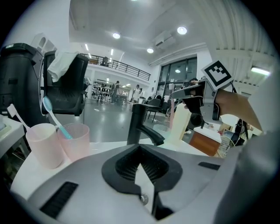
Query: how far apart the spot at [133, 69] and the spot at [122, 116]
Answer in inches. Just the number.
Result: 200.0
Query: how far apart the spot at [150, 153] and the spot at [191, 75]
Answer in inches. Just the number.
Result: 206.3
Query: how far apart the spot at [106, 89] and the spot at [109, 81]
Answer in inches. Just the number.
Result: 30.1
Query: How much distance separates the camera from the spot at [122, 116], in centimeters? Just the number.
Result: 236.9
